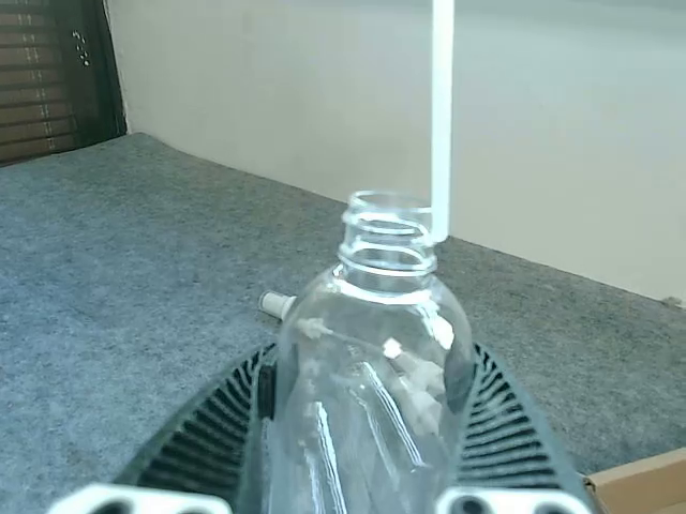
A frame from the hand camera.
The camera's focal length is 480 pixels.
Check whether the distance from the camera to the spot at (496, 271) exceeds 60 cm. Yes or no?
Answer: no
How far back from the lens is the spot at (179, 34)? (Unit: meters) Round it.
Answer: ~0.61 m
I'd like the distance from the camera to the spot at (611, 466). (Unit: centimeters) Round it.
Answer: ~27 cm
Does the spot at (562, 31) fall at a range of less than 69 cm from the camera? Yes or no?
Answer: yes
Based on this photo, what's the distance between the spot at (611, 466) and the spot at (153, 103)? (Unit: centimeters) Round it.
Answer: ~68 cm
